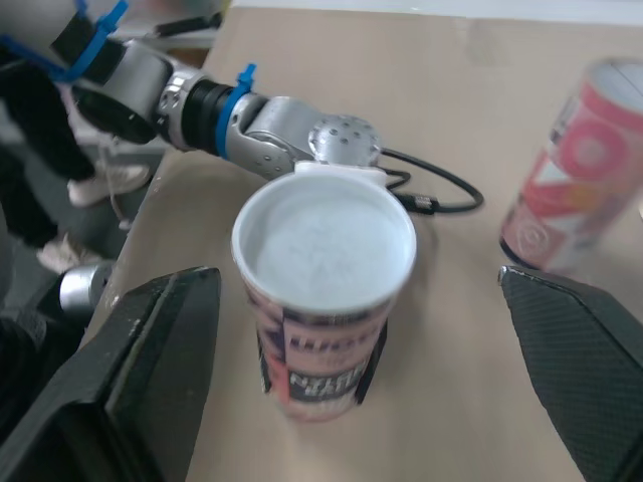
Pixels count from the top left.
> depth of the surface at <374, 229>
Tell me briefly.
Seen from the camera, the surface at <374, 229> lies at a depth of 6.0 in.
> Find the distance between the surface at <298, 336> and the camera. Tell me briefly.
The surface at <298, 336> sits 5.8 in from the camera.
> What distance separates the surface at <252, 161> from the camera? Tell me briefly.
From the lens, the surface at <252, 161> is about 12.0 in away.
